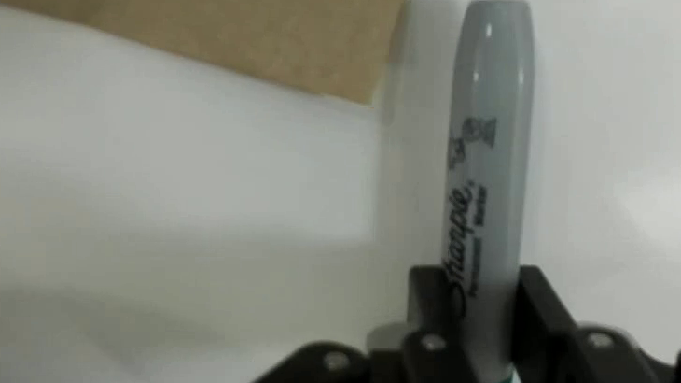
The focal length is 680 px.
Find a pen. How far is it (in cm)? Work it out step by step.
Position in the image: (495, 50)
Endpoints: (446, 200), (522, 206)
Apparent span = √((522 − 446)² + (206 − 200)²) = 76 px
True span ≈ 1.7 cm
Depth = focal length × true span ÷ apparent span = 680 × 1.7 ÷ 76 = 15.2 cm
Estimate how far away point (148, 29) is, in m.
0.16
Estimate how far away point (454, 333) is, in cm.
13.1
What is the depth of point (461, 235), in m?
0.15
